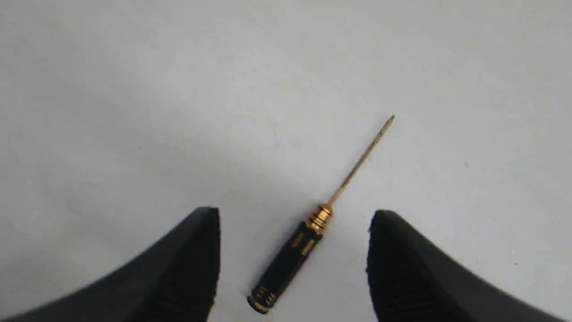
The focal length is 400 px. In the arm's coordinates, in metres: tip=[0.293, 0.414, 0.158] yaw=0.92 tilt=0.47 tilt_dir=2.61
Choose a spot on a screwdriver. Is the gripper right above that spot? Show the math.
Screwdriver: pixel (309, 237)
Going straight down, the gripper lands at: (302, 207)
Offset right in the picture ≈ 0.006 m
Offset up in the picture ≈ -0.019 m
Picture right, in the arm's axes = (cos(yaw), sin(yaw)) = (cos(0.92), sin(0.92)) = (0.606, 0.796)
Picture up, in the arm's axes = (-sin(yaw), cos(yaw)) = (-0.796, 0.606)
Move = offset right × picture right + offset up × picture up = 0.006 × (0.606, 0.796) + (-0.019) × (-0.796, 0.606) = (0.019, -0.007) m
Target = tip + move = (0.293, 0.414) + (0.019, -0.007) = (0.312, 0.407) m
Length of the move = √(0.019² + (-0.007)²) = 0.02025 m
Lined up (within 0.02 m)? 0.02025 ≥ 0.02, so no
